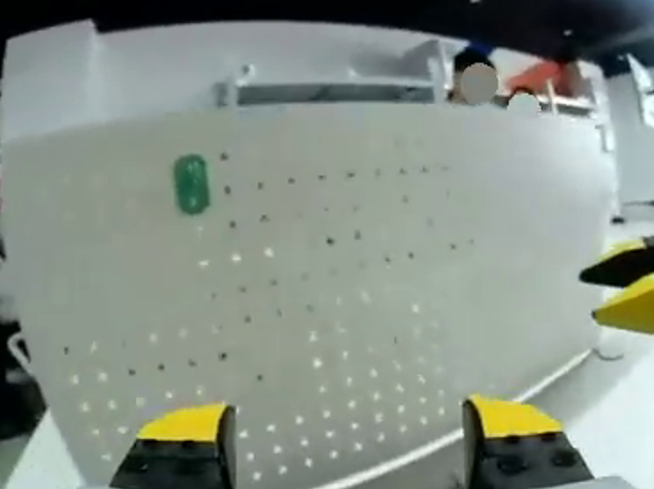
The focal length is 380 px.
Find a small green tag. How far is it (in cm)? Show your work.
Pixel: (190, 172)
Endpoints: (191, 154), (191, 214)
Apparent size = 214 - 154 = 60 px
Real size ≈ 4.4 cm
Distance from the camera = focal length × real size / apparent size = 380 × 4.4 / 60 = 27.9 cm
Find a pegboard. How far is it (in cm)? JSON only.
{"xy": [378, 264], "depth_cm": 33.3}
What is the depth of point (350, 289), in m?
0.323
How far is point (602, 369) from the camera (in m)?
0.434
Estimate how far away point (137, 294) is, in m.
0.253
